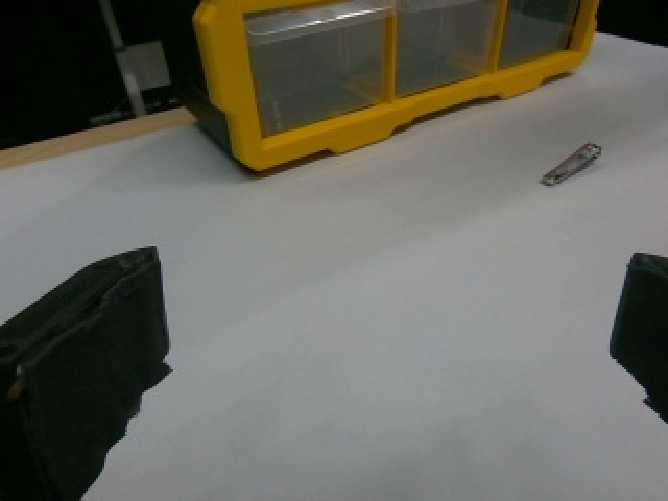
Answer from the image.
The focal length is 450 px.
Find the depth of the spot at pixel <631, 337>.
82 millimeters.

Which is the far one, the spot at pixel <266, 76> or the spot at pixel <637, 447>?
The spot at pixel <266, 76>.

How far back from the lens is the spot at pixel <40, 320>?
65 millimeters.

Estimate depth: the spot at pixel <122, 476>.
164 millimeters.

